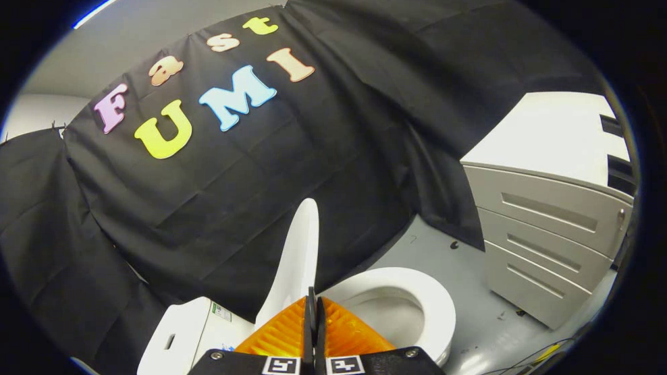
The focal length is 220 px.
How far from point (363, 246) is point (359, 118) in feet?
2.74

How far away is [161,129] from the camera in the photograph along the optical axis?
90.1 centimetres

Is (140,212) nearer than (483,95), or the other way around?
(483,95)

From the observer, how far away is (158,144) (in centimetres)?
89.2

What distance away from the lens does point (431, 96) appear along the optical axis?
895 millimetres

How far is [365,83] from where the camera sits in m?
1.10

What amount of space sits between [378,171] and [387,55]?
75.1cm

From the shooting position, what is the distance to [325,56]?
1115mm

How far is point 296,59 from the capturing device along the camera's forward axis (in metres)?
1.12

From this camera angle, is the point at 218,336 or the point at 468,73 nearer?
the point at 218,336

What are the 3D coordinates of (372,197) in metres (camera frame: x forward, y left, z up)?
(1.236, -0.224, -0.061)

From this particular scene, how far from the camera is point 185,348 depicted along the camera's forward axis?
23.1 cm

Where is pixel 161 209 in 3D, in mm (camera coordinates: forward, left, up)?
(868, 870, -106)

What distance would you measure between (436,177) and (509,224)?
78.2 centimetres

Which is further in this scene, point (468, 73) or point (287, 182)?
point (287, 182)

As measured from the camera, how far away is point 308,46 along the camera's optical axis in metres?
1.11

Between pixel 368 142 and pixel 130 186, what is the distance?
1.36 m

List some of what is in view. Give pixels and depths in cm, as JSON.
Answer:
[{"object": "white oval seat", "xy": [420, 291], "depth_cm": 33.9}]
